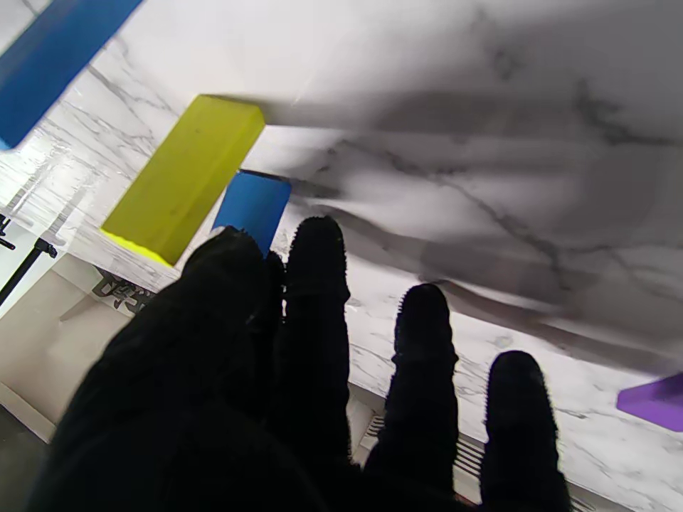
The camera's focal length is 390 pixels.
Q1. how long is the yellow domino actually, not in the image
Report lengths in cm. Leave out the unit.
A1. 4.4

